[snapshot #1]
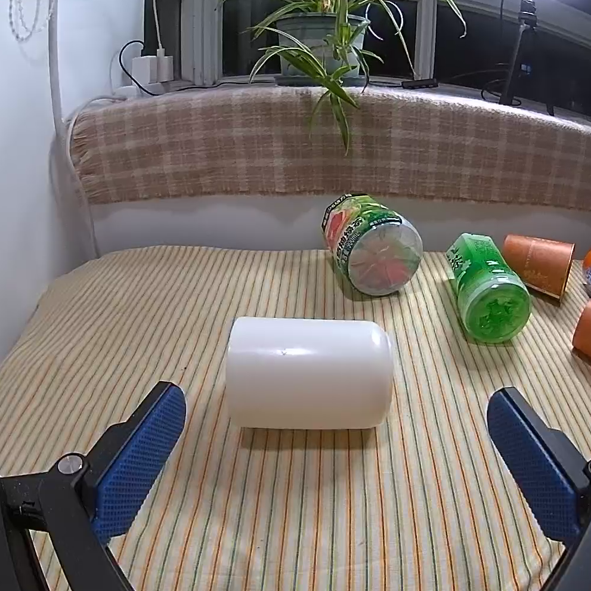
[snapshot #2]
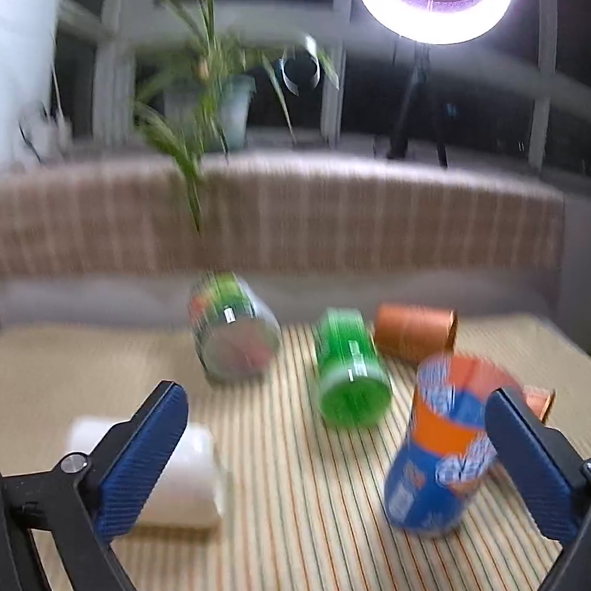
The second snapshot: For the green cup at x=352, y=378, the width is 6.1 centimetres.
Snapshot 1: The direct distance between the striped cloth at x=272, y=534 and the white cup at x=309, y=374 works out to 9.8 centimetres.
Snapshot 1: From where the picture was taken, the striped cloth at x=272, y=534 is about 17.0 centimetres away.
